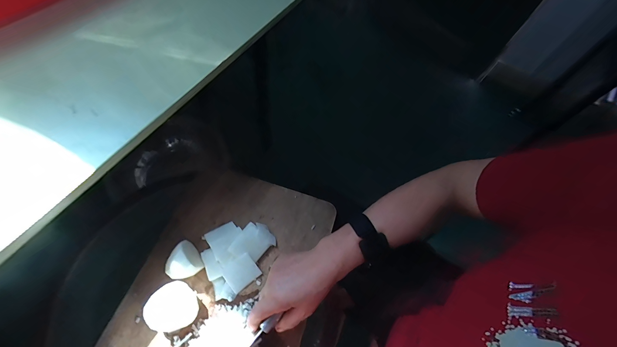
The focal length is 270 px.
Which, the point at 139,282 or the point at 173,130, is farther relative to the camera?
the point at 173,130

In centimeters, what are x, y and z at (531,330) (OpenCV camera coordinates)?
(15.3, 10.8, 18.7)

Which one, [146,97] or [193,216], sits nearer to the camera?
[146,97]

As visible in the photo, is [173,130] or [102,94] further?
[173,130]

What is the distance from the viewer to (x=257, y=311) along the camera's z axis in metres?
0.348

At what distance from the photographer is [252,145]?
133.0 cm

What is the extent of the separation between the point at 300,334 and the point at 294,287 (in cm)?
14.8

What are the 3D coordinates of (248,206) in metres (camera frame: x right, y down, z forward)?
(-0.118, 0.065, 0.534)

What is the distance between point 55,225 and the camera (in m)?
0.457

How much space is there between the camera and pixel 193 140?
118.3cm

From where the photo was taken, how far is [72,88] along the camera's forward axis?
1.277 feet

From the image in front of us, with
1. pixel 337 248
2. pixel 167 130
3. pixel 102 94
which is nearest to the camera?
pixel 337 248

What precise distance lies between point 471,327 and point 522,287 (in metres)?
0.057

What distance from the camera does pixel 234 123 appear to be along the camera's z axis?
1287mm

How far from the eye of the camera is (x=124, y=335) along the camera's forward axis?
41.4cm

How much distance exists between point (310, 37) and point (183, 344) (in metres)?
0.930

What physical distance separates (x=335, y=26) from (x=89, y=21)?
612 mm

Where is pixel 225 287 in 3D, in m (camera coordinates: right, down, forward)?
(-0.138, 0.189, 0.451)

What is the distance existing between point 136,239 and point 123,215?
5.3cm

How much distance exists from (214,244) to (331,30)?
718mm

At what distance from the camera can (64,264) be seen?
0.457 m

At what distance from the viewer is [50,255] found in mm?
448

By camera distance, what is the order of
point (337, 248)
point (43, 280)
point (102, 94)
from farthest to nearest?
point (43, 280)
point (102, 94)
point (337, 248)
